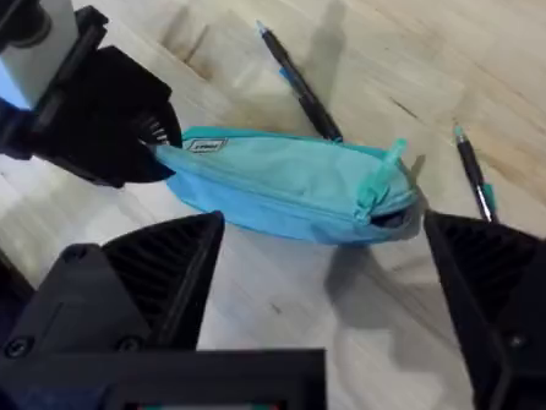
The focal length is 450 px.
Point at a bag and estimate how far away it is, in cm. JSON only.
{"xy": [309, 189], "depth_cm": 31.6}
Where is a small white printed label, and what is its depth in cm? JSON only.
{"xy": [213, 146], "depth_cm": 38.4}
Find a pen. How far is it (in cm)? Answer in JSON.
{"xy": [322, 121], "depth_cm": 40.1}
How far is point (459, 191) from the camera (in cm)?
37.0
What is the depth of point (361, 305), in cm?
38.2
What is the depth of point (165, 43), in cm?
46.5
